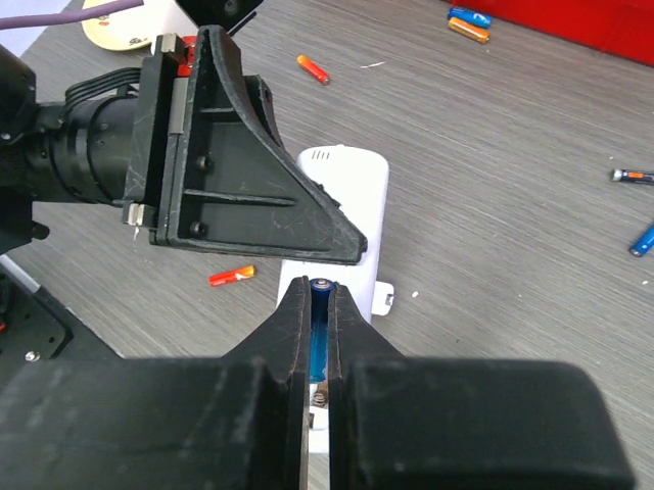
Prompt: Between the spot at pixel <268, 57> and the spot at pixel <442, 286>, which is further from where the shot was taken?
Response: The spot at pixel <268, 57>

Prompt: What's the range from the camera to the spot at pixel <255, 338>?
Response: 3.6 inches

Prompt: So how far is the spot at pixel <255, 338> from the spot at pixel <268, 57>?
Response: 16.1 inches

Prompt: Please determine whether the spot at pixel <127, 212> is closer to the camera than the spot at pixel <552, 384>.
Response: No

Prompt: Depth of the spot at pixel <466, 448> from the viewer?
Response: 1.2 inches

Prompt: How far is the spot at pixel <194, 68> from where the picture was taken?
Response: 6.8 inches

